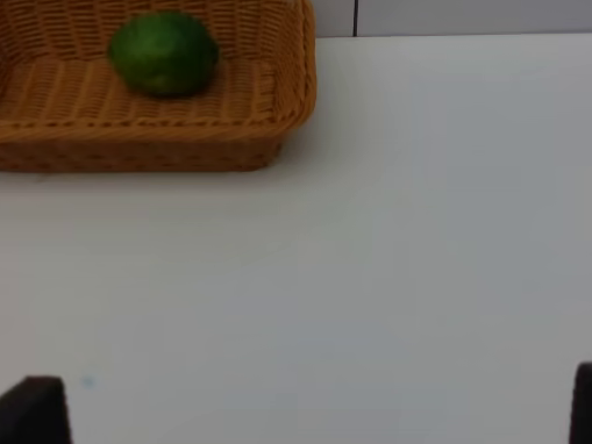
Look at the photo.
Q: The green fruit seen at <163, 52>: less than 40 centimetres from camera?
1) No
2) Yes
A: 1
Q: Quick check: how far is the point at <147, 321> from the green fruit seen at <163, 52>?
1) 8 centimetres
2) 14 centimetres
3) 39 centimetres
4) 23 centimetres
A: 4
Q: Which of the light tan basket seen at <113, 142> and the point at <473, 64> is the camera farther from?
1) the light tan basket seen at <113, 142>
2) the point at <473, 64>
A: 2
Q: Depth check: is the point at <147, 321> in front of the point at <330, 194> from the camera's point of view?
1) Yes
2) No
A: 1
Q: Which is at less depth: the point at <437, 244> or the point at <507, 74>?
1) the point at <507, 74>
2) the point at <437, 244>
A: 2
